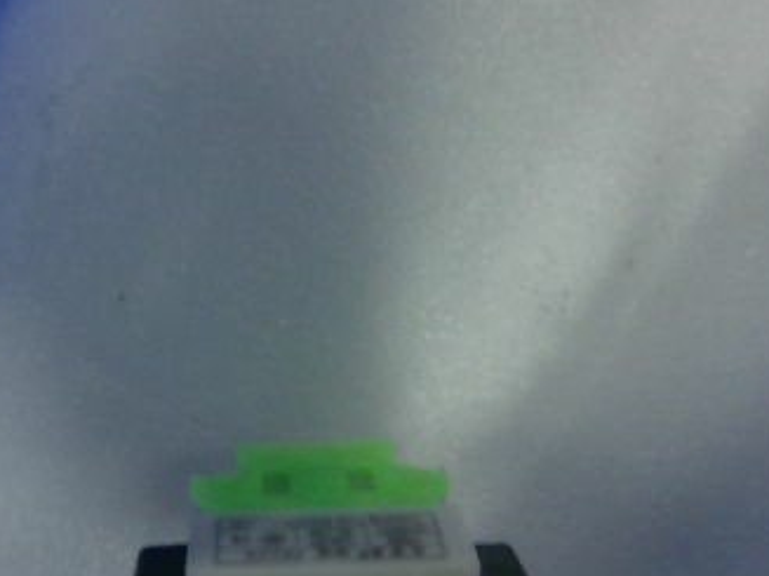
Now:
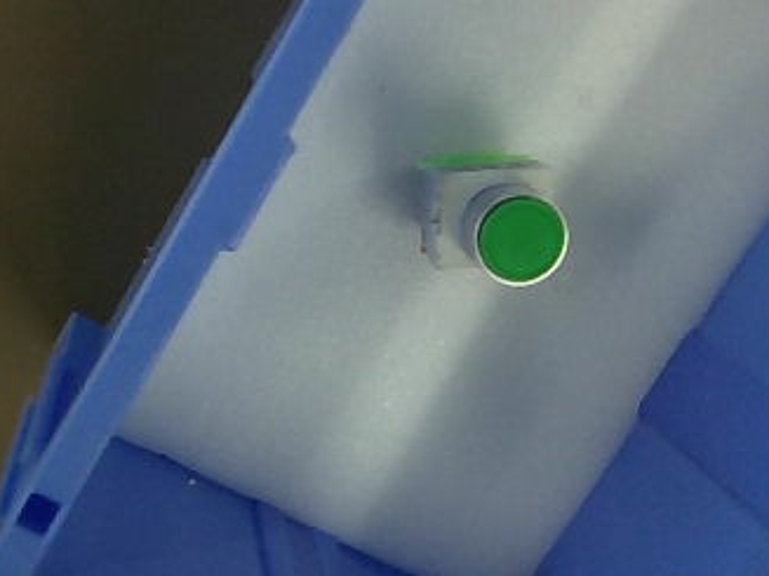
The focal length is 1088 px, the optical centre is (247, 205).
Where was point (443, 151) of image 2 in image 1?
[263, 414]
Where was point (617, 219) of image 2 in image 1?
[625, 537]
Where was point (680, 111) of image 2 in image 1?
[754, 329]
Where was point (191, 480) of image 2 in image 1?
out of view
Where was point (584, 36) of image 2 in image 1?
[548, 183]
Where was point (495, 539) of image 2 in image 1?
out of view
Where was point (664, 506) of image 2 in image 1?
out of view
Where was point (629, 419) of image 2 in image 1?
out of view
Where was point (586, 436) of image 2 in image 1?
out of view
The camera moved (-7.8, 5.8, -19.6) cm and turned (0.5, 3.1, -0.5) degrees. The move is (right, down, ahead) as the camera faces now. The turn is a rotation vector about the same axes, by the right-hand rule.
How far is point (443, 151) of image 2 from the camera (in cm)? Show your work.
In image 1: (263, 414)
Lens distortion: small
With the camera's turn undone = (263, 414) rotated by (-0.5, -3.1, 0.5) degrees = (202, 424)
Disparity in y = 424 - 151 = 273 px
Pixels from centre = 424 - 205 = 219 px
Depth = (focal length * move down - pixels from centre * move ahead) / disparity = (1088 * 5.8 - 219 * (-19.6)) / 273 = (6310.4 - (-4292.4)) / 273 = 10602.8 / 273 = 38.8 cm
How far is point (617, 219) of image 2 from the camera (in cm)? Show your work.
In image 1: (625, 537)
Lens distortion: small
With the camera's turn undone = (625, 537) rotated by (-0.5, -3.1, 0.5) degrees = (558, 545)
Disparity in y = 545 - 219 = 326 px
Pixels from centre = 545 - 205 = 340 px
Depth = (focal length * move down - pixels from centre * move ahead) / disparity = (1088 * 5.8 - 340 * (-19.6)) / 326 = (6310.4 - (-6664)) / 326 = 12974.4 / 326 = 39.8 cm
